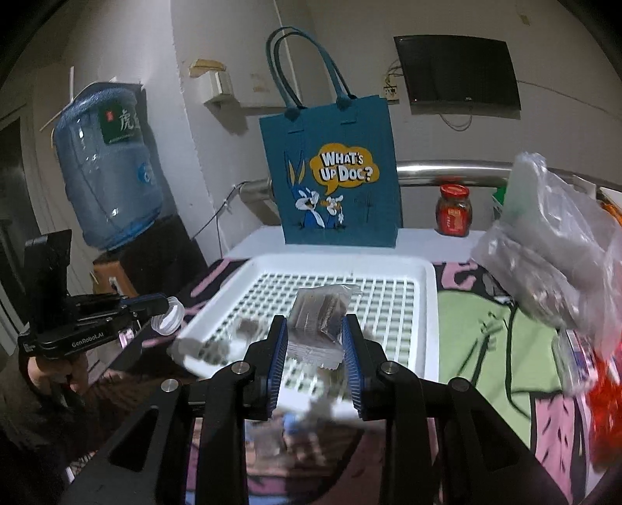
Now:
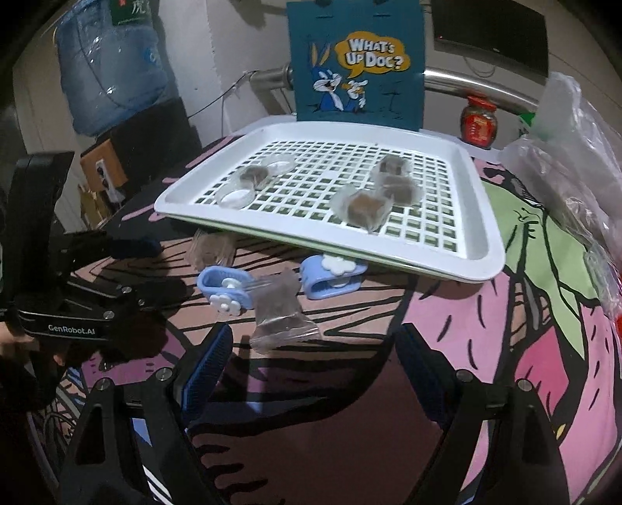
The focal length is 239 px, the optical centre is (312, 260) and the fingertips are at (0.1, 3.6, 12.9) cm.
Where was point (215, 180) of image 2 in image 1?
[216, 326]
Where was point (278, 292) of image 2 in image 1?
[268, 433]
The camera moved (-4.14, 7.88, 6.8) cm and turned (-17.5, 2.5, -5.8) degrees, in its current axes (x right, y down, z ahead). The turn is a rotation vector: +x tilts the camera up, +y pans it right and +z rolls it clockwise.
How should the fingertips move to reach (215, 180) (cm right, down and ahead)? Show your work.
Match in image 1: (216, 326)
Lens distortion: too large to triangulate
Estimated depth ≈ 27.6 cm
Right of the camera ≈ -12.3 cm
Down from the camera ≈ -10.2 cm
Offset = (right, down, depth) - fingertips = (-12.3, -10.2, 27.6) - (0.1, 3.6, 12.9) = (-12.4, -13.8, 14.7) cm
Between the fingers? no
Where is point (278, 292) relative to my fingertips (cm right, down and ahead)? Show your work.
Match in image 1: (268, 433)
Lens distortion: too large to triangulate
Estimated depth ≈ 14.1 cm
Right of the camera = (x - centre x) * depth / focal length = (278 - 312) * 14.1 / 239 = -2.0 cm
Down from the camera = (y - centre y) * depth / focal length = (292 - 260) * 14.1 / 239 = 1.9 cm
Offset = (right, down, depth) - fingertips = (-2.0, 1.9, 14.1) - (0.1, 3.6, 12.9) = (-2.1, -1.7, 1.2) cm
Between the fingers? no
